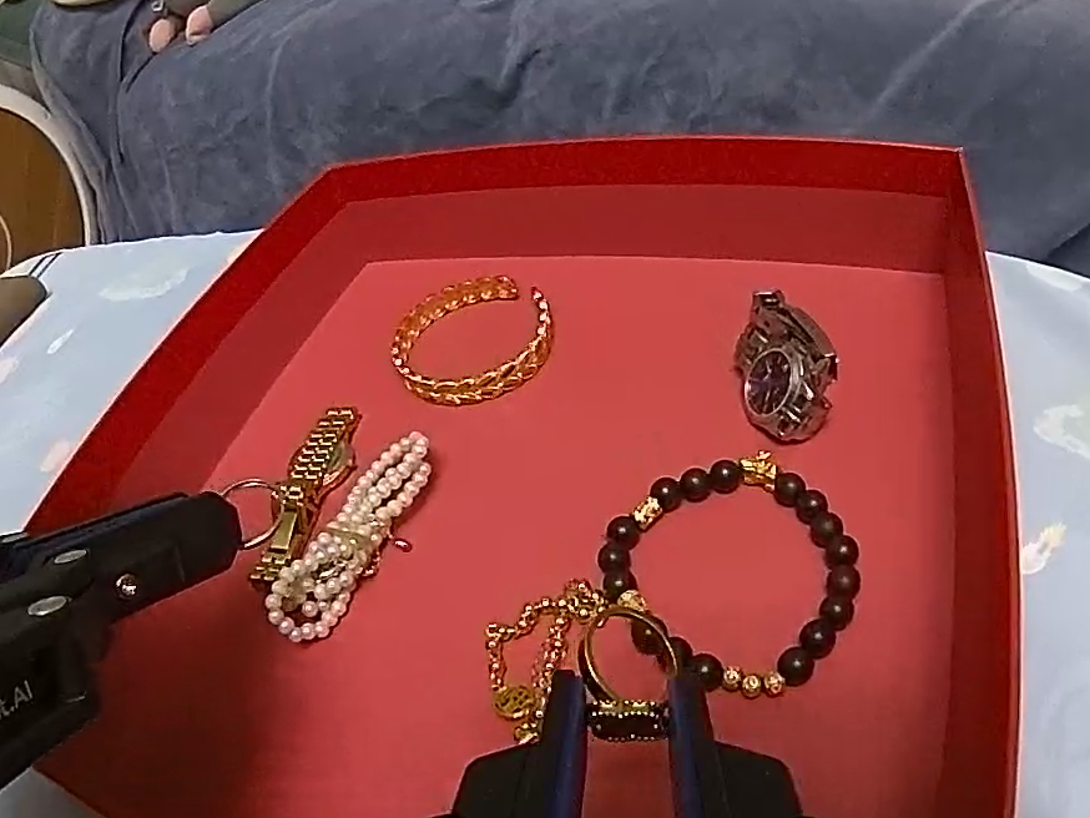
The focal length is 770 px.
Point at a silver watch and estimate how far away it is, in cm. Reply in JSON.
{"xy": [786, 359], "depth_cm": 20.2}
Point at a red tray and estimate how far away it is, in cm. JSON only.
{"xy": [266, 760], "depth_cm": 16.9}
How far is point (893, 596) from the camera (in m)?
0.170
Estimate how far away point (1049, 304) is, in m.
0.223
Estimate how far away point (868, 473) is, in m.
0.194
